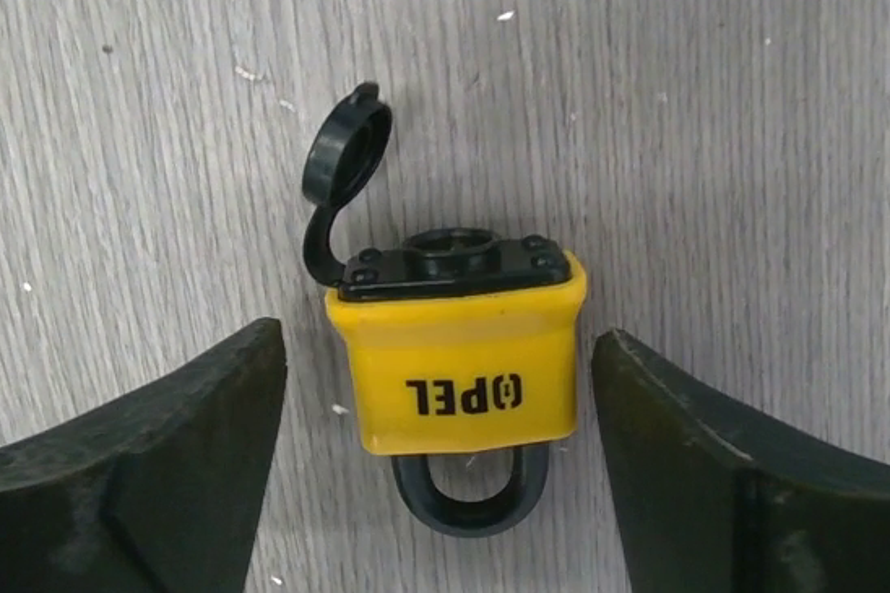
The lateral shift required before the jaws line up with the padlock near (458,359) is 0.4 cm right.
